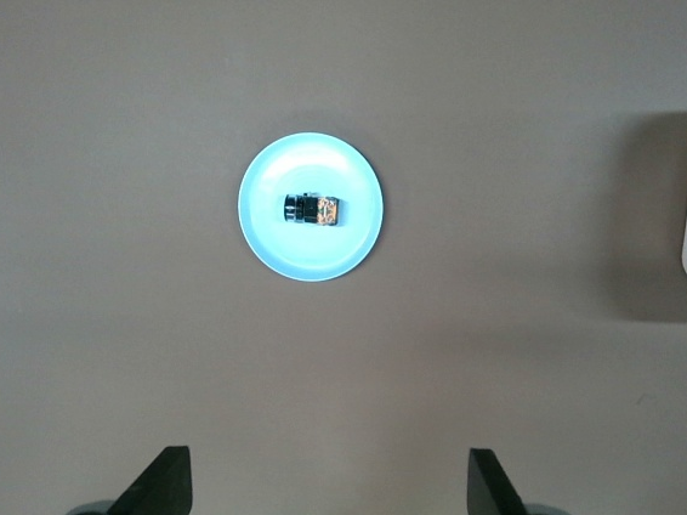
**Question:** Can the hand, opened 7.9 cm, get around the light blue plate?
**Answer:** no

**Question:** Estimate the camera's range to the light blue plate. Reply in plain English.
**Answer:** Somewhere near 60 cm.

